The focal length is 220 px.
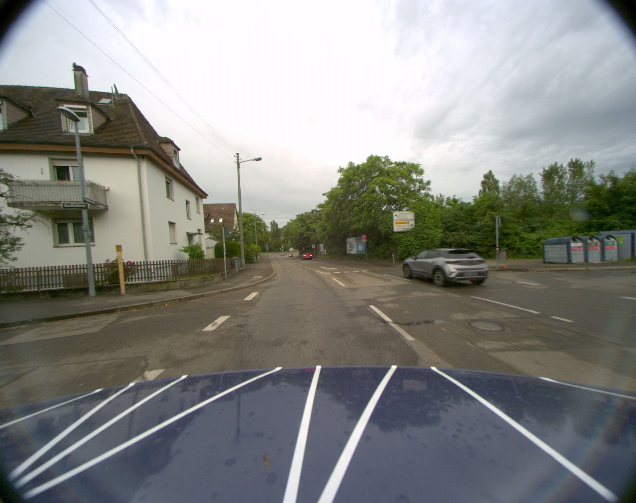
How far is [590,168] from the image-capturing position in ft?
70.5

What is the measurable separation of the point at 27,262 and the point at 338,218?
908 inches

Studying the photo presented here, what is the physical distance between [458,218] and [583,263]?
14668mm

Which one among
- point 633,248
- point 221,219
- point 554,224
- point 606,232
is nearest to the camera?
point 633,248

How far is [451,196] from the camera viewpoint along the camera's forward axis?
3339 centimetres

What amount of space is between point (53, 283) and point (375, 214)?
21.7m

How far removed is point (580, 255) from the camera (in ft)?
44.5

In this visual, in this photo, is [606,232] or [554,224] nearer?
[606,232]

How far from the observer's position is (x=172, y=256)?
14.1 meters

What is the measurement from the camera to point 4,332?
17.4ft

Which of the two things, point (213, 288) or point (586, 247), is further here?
point (586, 247)

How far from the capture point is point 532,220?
21.4 metres

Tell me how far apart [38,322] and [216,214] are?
3967 centimetres

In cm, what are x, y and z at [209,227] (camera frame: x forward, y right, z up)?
(3984, -1956, 470)

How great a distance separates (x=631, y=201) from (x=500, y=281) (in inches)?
784

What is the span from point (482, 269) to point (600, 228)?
804 inches

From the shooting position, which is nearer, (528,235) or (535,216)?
(528,235)

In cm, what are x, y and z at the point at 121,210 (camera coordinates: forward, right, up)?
(1132, -1003, 222)

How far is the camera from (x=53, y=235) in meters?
10.8

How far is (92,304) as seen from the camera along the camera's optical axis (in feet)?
23.8

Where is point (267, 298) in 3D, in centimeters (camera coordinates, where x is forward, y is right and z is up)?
(834, -195, -167)

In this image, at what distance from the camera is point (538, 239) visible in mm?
19701

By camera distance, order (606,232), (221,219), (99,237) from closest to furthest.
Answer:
(99,237) → (606,232) → (221,219)
